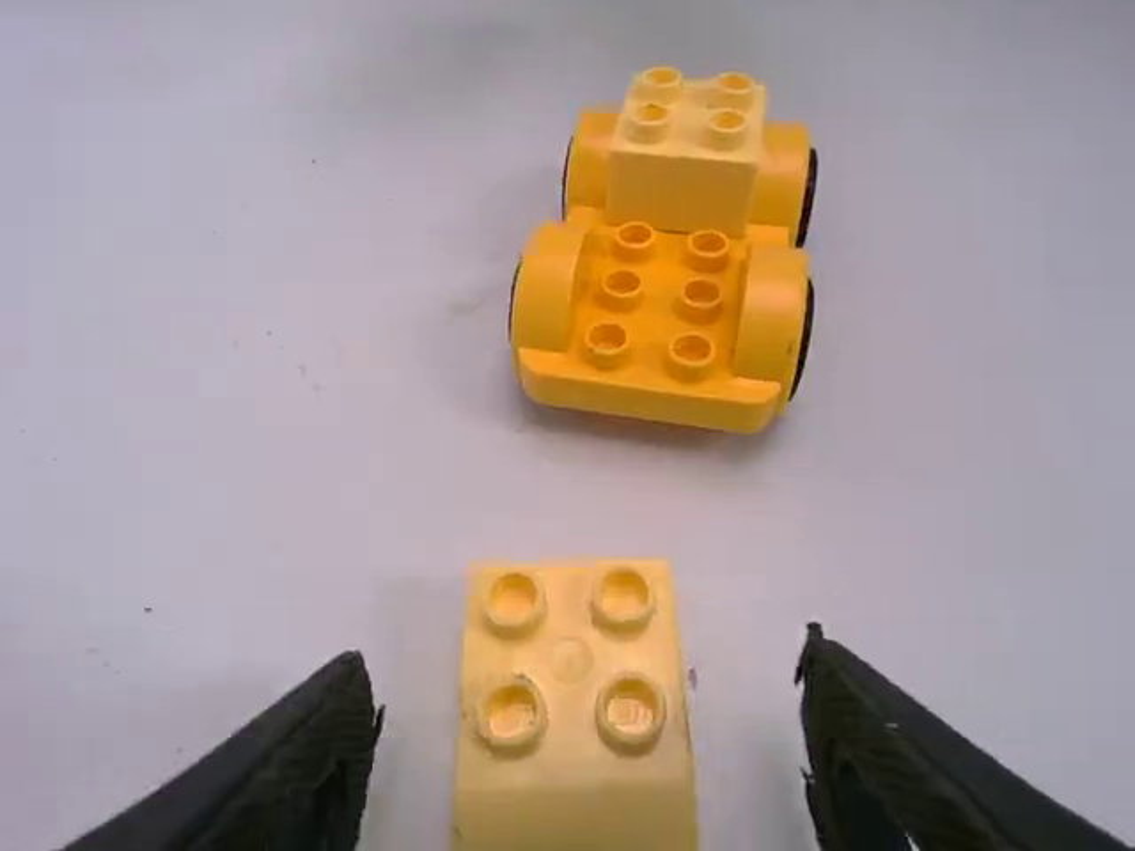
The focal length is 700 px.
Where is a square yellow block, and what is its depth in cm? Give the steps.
Location: (575, 780)
Edges: (460, 705), (687, 705)
Apparent span = 687 - 460 = 227 px
Physical span ≈ 3.2 cm
Distance from the camera = focal length * physical span / apparent span = 700 * 3.2 / 227 = 9.9 cm
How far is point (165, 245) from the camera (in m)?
0.19
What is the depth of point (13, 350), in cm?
16.9
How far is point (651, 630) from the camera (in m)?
0.10
